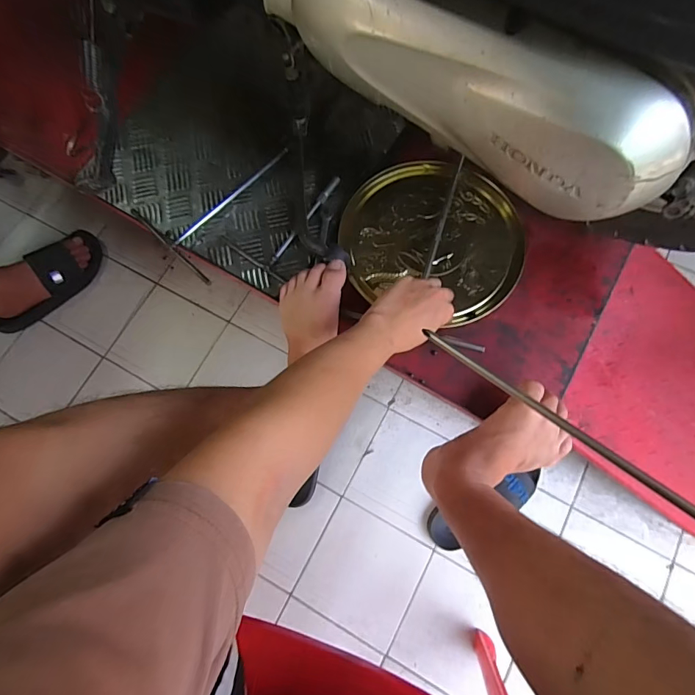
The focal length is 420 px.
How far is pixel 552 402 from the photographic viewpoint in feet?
1.626

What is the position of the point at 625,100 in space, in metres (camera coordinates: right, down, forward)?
(0.193, -0.171, 0.288)

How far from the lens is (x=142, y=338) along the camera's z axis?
935 mm

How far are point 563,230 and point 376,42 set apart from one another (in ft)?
1.345

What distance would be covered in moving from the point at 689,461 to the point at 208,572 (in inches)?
37.25

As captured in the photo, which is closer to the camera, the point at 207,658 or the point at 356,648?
the point at 207,658

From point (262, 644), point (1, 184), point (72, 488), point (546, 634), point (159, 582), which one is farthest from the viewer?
point (1, 184)

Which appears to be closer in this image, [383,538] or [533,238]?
[533,238]

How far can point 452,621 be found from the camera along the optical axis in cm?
74.8

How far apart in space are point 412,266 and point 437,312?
0.138 meters

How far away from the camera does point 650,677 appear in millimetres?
243

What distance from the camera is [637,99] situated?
287 mm

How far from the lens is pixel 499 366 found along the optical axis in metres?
0.559

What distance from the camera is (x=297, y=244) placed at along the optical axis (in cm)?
61.8

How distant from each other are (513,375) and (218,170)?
0.545m

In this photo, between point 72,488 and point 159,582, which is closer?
point 159,582

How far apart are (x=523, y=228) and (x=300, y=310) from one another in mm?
344

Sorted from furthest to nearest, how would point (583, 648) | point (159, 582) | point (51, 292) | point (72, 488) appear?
point (51, 292) > point (583, 648) > point (72, 488) > point (159, 582)

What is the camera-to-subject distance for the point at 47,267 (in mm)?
913

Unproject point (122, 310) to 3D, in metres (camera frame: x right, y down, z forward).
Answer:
(-0.514, -0.085, 0.950)

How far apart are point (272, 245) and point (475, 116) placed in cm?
35.1

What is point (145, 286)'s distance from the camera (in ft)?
3.150

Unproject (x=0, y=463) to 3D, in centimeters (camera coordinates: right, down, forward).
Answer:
(-17.1, 5.7, 20.5)
